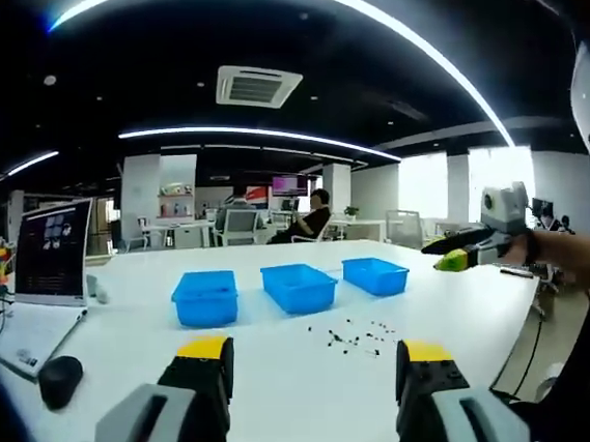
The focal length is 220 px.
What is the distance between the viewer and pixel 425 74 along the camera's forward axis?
71.99 inches

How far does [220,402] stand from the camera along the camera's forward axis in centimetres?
5.7

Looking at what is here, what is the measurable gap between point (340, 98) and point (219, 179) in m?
3.31

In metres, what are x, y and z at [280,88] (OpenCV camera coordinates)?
(-0.199, -1.627, 2.312)

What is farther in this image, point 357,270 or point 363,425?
point 357,270

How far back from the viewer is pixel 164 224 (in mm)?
3455

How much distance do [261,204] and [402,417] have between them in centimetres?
505.1

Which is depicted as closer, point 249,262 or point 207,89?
point 249,262

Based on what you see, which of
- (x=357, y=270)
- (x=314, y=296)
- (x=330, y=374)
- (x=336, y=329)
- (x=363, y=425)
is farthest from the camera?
(x=357, y=270)

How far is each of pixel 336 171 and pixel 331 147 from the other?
0.65 metres

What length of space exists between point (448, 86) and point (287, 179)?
2.88 meters

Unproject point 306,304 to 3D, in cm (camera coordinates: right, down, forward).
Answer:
(2.1, 16.1, 39.7)

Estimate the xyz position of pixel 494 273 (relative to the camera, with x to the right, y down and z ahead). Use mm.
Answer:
(739, 174, 542)

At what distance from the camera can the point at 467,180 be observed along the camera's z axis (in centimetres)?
351.7

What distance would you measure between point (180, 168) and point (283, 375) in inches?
168.98

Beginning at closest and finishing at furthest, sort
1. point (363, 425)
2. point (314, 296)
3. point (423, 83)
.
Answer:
point (363, 425), point (314, 296), point (423, 83)

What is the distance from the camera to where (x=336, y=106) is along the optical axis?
9.756ft

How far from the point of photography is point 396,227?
2264mm

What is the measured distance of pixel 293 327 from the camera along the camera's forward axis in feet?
1.10

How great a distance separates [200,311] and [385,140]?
482.1cm

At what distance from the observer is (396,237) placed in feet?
7.25

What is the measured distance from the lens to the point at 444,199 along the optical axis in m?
3.94

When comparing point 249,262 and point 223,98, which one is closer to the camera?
point 249,262
